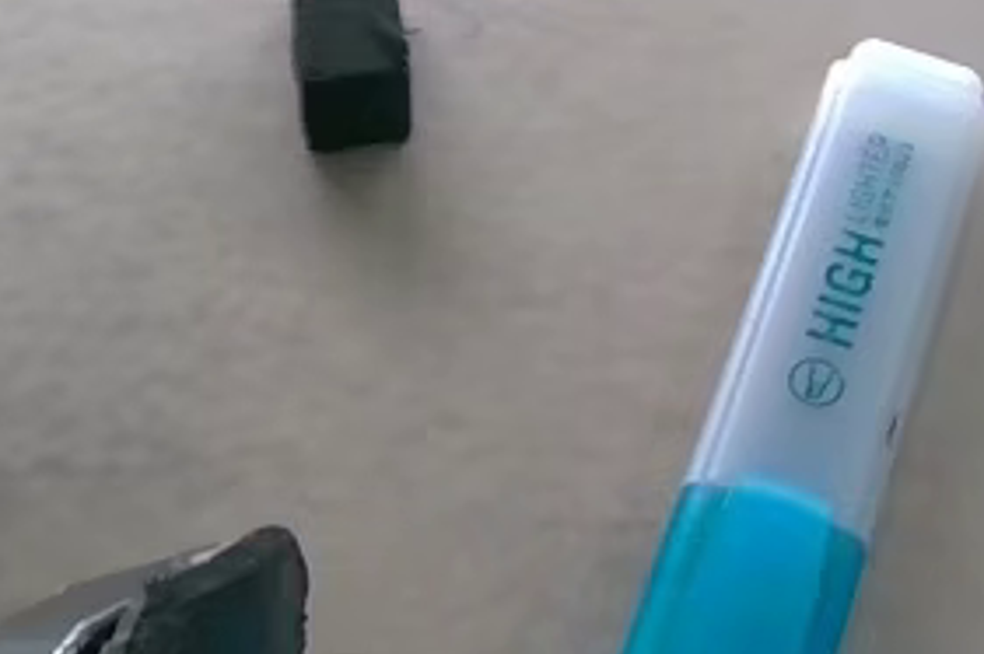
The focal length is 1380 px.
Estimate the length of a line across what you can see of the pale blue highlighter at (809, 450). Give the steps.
Actual size ≈ 2.2 cm
Edges: (709, 417), (882, 474)
Apparent size = √((882 − 709)² + (474 − 417)²) = 182 px
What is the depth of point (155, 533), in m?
0.16
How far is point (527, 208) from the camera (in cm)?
18.9
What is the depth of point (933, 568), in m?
0.17
